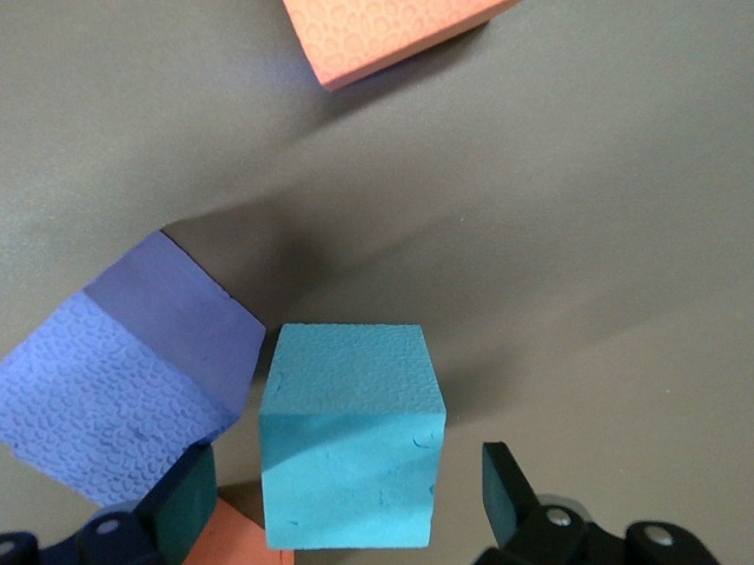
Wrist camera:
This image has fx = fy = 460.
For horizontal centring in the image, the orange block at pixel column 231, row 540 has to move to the right.
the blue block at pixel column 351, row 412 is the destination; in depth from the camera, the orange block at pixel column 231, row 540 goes closer
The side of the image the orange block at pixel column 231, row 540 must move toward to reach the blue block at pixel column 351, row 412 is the right.
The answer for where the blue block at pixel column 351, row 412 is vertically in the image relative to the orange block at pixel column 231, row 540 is up.
